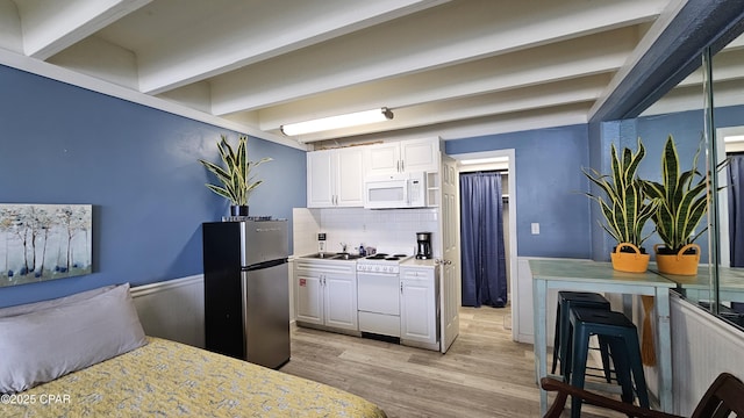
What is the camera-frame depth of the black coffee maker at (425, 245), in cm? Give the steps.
Edge pixels: (424, 231), (424, 259)
Real size across the line of sight ≈ 33.3 cm
Size in the image = 259 − 231 = 28 px
Focal length ≈ 290 px
Distance from the camera = focal length × real size / size in the image = 290 × 33.3 / 28 = 344.9 cm
